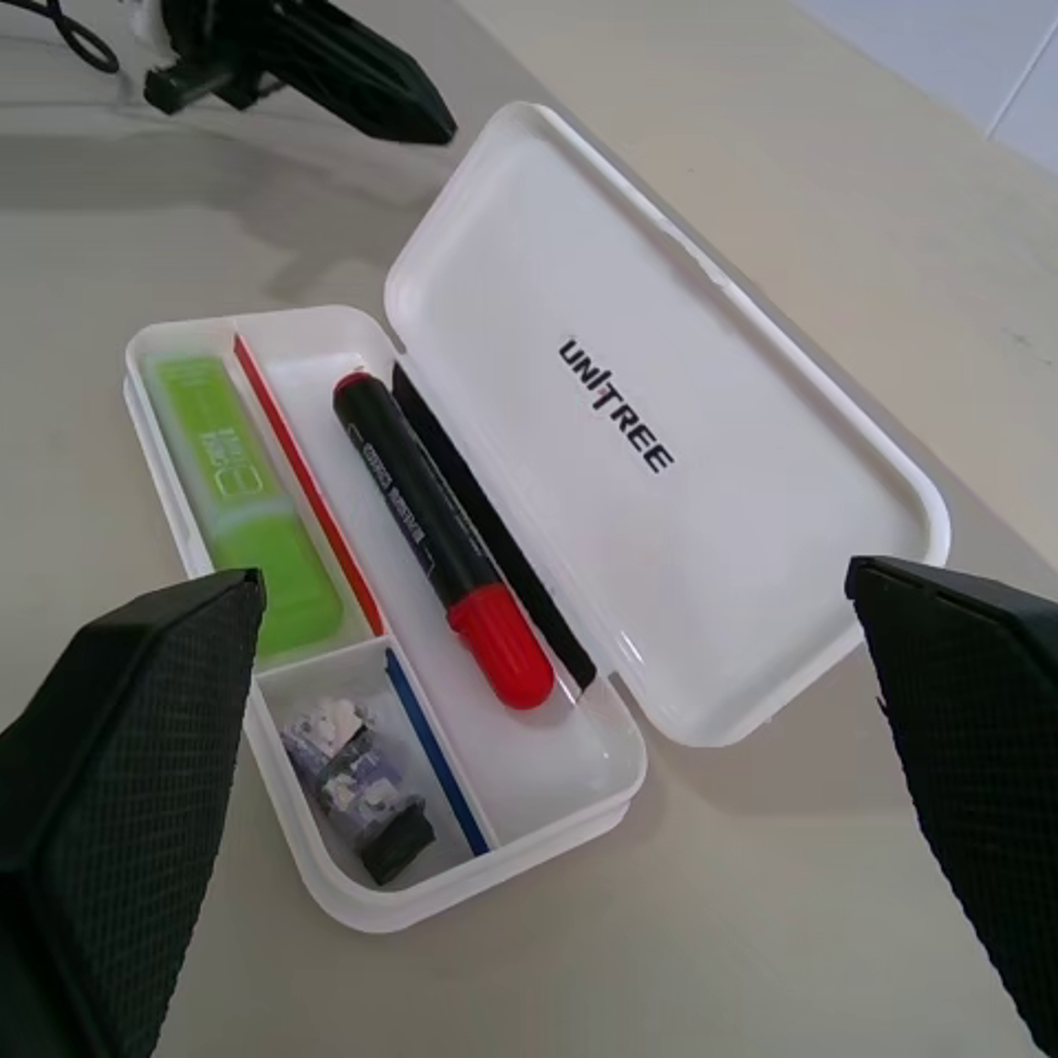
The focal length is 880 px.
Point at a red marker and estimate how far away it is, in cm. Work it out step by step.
Position in the image: (483, 611)
Endpoints: (416, 556), (469, 525)
Size in pixels = √((469 − 416)² + (556 − 525)²) = 61 px
Actual size ≈ 1.8 cm
Depth = focal length × actual size ÷ size in pixels = 880 × 1.8 ÷ 61 = 26.0 cm
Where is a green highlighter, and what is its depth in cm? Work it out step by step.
Position in the image: (247, 516)
Endpoints: (196, 522), (279, 481)
Size in pixels = √((279 − 196)² + (522 − 481)²) = 93 px
Actual size ≈ 2.8 cm
Depth = focal length × actual size ÷ size in pixels = 880 × 2.8 ÷ 93 = 26.5 cm
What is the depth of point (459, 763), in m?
0.228
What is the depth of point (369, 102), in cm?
31.1
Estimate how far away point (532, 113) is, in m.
0.291
